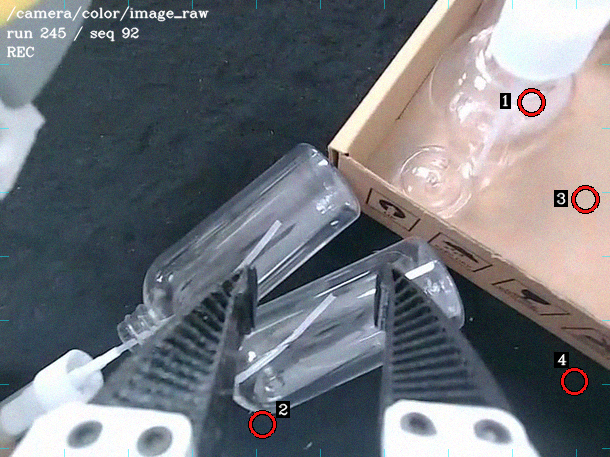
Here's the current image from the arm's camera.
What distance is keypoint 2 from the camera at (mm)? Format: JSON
{"estimate_mm": 195}
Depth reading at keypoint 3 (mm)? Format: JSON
{"estimate_mm": 217}
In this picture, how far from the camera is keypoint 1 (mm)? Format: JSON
{"estimate_mm": 228}
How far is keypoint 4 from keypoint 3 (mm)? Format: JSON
{"estimate_mm": 88}
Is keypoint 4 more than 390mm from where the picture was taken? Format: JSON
{"estimate": false}
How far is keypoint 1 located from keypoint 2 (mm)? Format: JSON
{"estimate_mm": 209}
